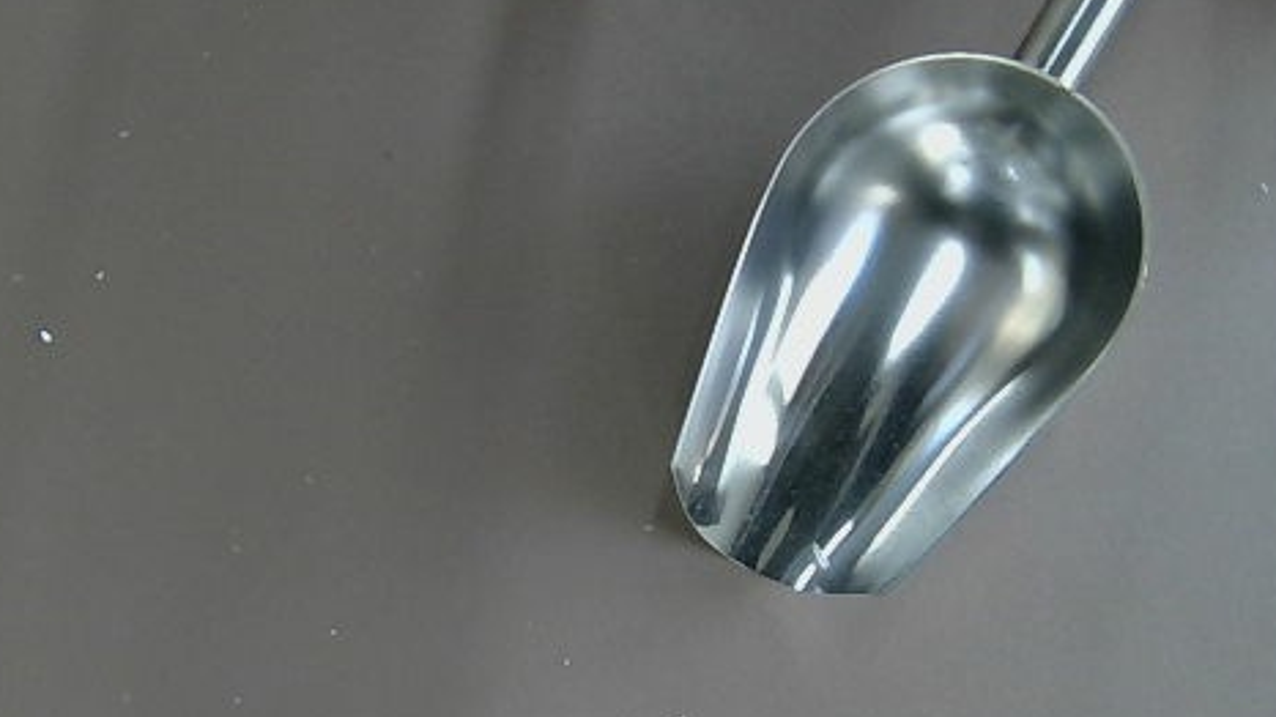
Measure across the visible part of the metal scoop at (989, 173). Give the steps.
Physical size: about 8.8 cm
Opposite edges: (840, 98), (1143, 250)
Apparent size = sqrt((1143 - 840)^2 + (250 - 98)^2) = 339 px
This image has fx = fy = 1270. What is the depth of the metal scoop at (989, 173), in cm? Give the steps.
Distance from the camera = focal length * physical size / apparent size = 1270 * 8.8 / 339 = 33.0 cm
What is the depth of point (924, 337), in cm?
34.3
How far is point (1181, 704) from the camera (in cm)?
36.0
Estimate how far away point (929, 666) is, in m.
0.361
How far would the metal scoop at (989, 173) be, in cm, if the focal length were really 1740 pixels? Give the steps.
Distance from the camera = focal length * physical size / apparent size = 1740 * 8.8 / 339 = 45.2 cm
